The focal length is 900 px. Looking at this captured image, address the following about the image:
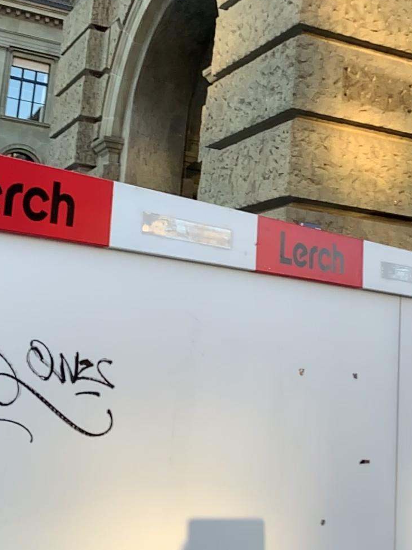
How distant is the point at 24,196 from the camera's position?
1.85 metres

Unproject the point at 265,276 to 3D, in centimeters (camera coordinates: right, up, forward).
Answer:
(16, 0, 240)

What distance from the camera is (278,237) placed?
243 cm

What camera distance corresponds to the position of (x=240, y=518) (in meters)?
2.34

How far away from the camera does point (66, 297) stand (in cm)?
193

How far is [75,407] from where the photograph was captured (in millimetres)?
1945

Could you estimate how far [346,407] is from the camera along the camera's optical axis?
268cm

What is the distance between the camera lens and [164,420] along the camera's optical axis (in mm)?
2140

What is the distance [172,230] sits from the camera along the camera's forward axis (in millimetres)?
2151

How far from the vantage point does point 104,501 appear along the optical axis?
201cm

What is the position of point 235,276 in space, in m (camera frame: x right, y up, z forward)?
(0.08, 0.00, 2.31)
